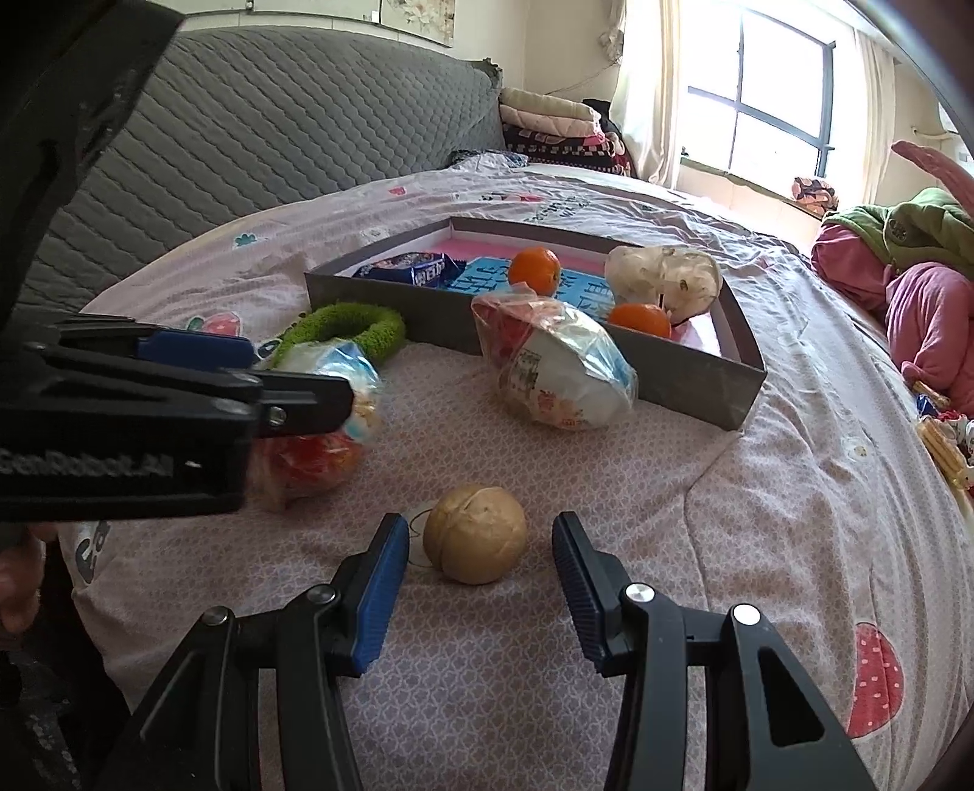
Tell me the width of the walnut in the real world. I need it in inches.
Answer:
1.2 inches
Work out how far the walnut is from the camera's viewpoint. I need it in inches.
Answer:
4.2 inches
